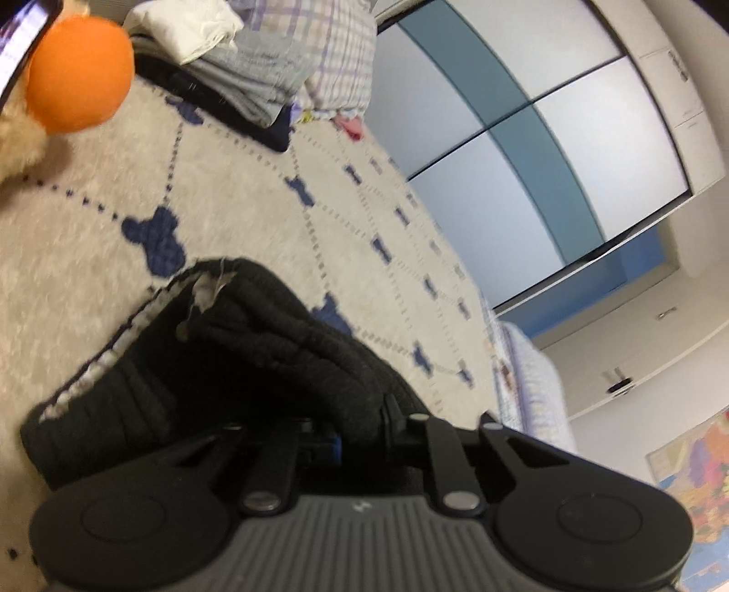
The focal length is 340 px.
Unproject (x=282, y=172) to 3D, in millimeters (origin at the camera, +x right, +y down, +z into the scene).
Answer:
(-113, -210, 444)

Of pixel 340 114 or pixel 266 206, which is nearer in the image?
pixel 266 206

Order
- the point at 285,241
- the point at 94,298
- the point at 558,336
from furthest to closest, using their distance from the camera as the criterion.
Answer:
the point at 558,336 → the point at 285,241 → the point at 94,298

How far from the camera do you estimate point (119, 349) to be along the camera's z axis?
0.15m

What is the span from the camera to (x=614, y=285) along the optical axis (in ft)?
7.95

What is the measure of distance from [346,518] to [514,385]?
1154mm

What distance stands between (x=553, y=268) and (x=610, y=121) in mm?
935

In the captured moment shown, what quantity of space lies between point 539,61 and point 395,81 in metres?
0.78

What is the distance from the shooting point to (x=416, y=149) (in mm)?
1563

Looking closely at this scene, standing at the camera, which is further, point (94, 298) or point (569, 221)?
point (569, 221)

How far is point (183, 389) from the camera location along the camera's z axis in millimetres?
140

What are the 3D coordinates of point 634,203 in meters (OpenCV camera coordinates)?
(1.527, -0.659, 1.371)

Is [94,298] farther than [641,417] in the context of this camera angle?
No

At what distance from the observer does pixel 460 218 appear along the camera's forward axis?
1.68 meters

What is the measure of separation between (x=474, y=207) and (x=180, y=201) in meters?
1.65

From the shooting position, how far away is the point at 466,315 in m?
0.93

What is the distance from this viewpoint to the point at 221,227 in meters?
0.28

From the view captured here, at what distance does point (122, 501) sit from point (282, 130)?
1.655 ft

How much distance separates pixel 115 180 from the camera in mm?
194

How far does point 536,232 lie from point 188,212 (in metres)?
1.78

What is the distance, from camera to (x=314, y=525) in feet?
0.17

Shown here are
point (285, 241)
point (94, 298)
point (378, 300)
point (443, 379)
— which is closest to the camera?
point (94, 298)

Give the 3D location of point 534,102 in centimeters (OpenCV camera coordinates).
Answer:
(86.8, -110.2, 129.4)
